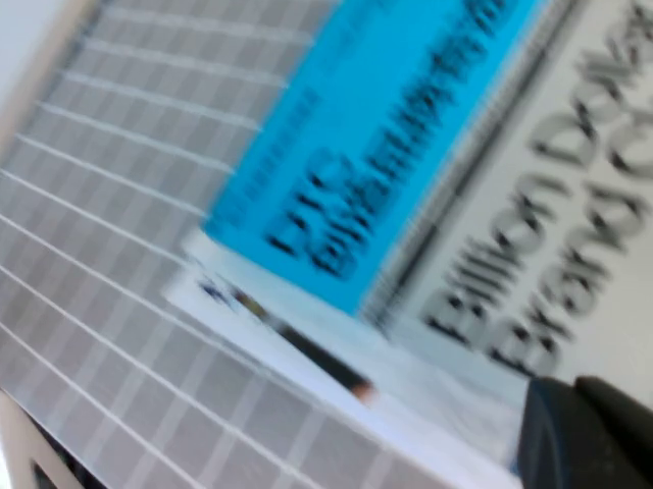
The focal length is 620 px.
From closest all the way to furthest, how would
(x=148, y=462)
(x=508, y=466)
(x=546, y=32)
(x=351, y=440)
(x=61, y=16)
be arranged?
(x=508, y=466) < (x=546, y=32) < (x=351, y=440) < (x=148, y=462) < (x=61, y=16)

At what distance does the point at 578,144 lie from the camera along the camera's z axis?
23.3cm

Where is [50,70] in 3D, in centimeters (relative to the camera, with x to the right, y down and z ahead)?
(-27.0, -18.5, 61.6)

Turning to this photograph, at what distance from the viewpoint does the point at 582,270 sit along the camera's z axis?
0.215 m

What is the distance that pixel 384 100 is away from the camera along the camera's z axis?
0.286 m

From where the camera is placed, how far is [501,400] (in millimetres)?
216

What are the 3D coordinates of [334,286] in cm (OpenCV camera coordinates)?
(0.4, 1.2, 26.4)

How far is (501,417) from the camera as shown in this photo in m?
0.215

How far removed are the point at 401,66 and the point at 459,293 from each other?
116mm

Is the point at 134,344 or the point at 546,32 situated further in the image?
the point at 134,344

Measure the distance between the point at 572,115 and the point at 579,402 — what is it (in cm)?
16.5

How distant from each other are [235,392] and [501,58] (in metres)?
0.246

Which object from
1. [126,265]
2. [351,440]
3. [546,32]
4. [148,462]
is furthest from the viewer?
[126,265]

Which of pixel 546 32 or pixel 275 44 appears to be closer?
pixel 546 32

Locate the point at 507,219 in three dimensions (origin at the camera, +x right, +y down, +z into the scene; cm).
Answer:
(7.0, -1.5, 23.6)

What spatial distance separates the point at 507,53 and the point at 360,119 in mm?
69

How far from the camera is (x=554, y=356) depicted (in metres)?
0.210

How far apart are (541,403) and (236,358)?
0.991ft

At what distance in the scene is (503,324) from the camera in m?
0.223

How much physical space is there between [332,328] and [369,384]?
0.030m

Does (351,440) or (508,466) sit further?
(351,440)

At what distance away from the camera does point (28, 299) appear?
514 millimetres

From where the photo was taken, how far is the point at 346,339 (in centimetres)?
26.1
